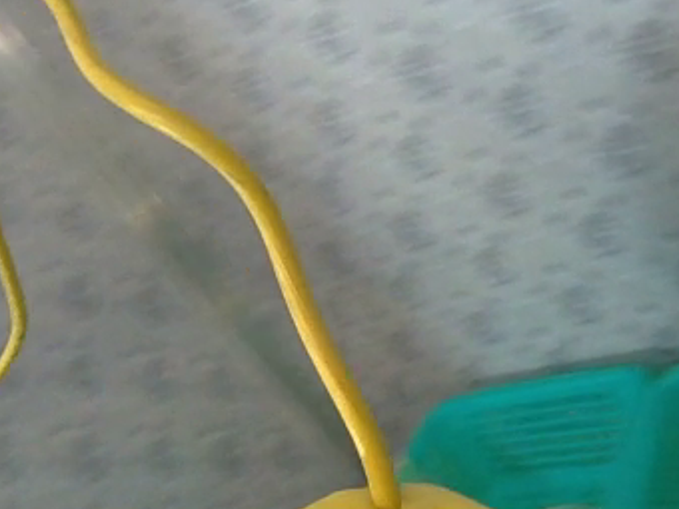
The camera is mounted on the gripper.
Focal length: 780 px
Could you figure out which of point (646,458) and point (522,456) is farther away? -> point (522,456)
Which one is more in the foreground, point (306,416) or point (302,134)? -> point (302,134)
Report the depth value at point (352,474). (Unit: mm) -> 1050 mm
In this picture, how far from the camera is point (274,402)? (Unit: mm) -> 1007 mm
Depth reading at point (228,290)? (Unit: mm) -> 970 mm
